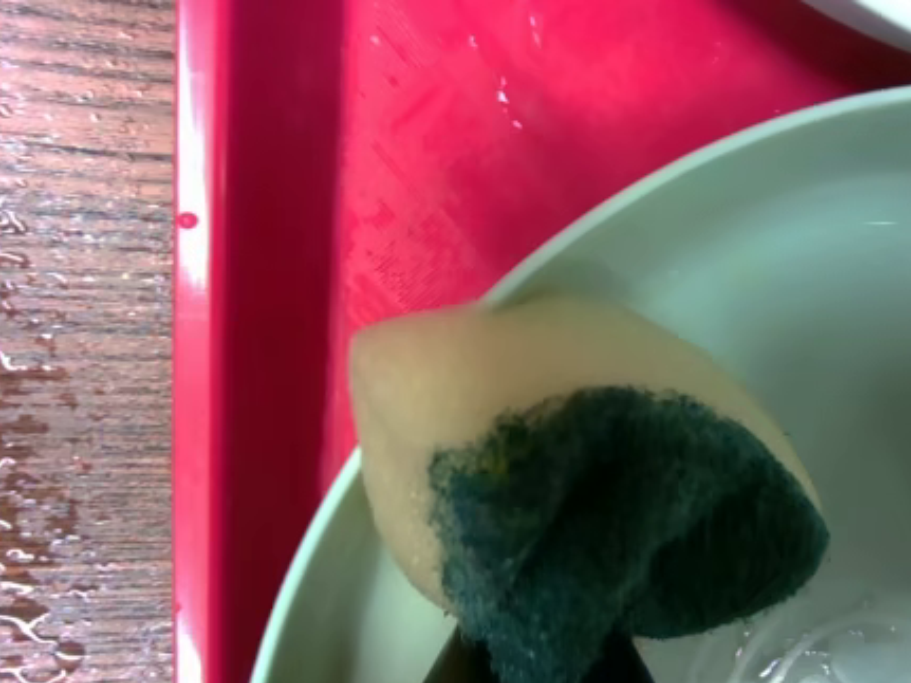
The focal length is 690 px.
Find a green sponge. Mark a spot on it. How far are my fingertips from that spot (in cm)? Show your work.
Where the fingertips would meet: at (536, 625), depth ≈ 9.5 cm
Green sponge: at (624, 521), depth ≈ 7.5 cm
Ahead = object depth - fingertip depth = 7.5 - 9.5 = -2.0 cm
Right of the fingertips ≈ 1.0 cm
Down from the fingertips ≈ -1.9 cm
Total distance = sqrt(ahead^2 + right^2 + down^2) = sqrt((-2.0)^2 + 1.0^2 + (-1.9)^2) = 2.9 cm
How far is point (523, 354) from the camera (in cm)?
7.6
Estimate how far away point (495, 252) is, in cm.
9.3
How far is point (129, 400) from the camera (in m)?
0.090
